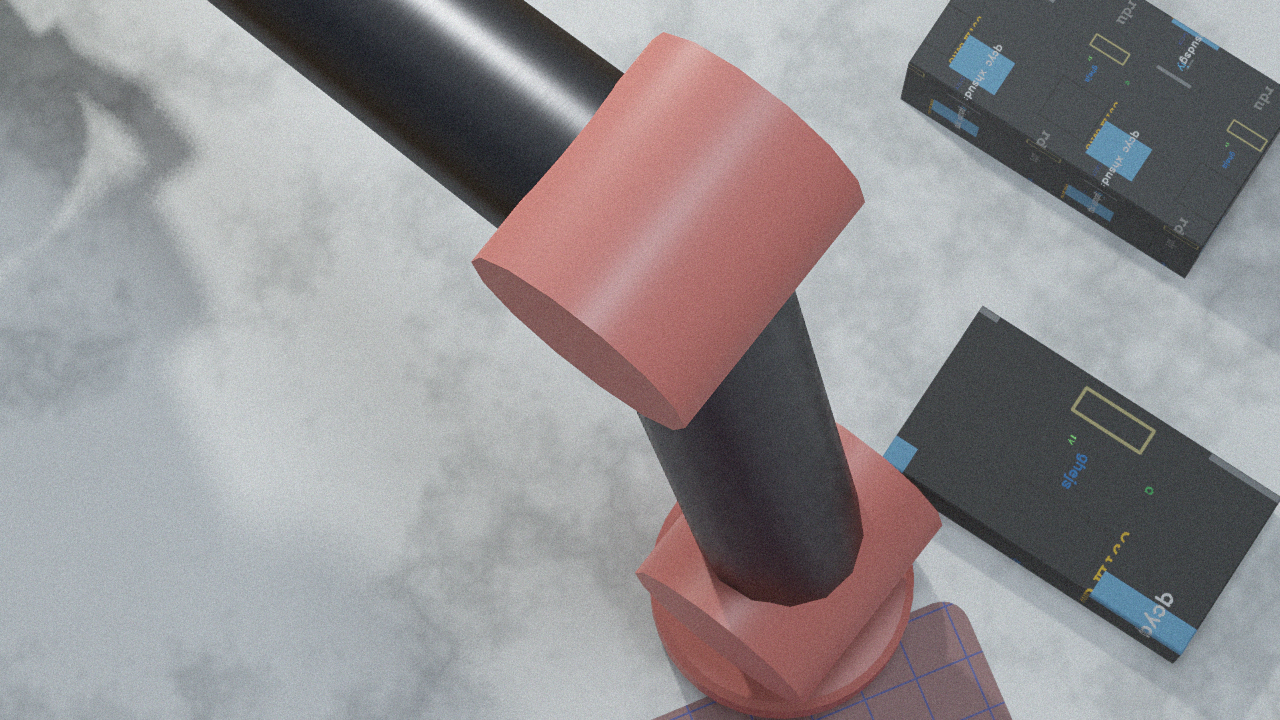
Prompt: Looking at this photo, would you say pixel <803, 480> is nearer to the camera than pixel <969, 125>? Return a boolean.
Response: True

Prompt: Looking at this photo, would you say the box at <1080, 484> is nearer to the camera than pixel <500, 229>? Return a boolean.
Response: False

Prompt: Between pixel <809, 301> and pixel <969, 125>, what's the distance? Use m. Leave out the unit.
Response: 0.12

Prompt: Along the viewing direction, how far away is pixel <809, 301>? Use m. Leave out the unit.
Response: 2.06

Prompt: Distance from the box at <1080, 484> to pixel <1179, 162>? Use m. Leave out the unit.
Response: 0.16

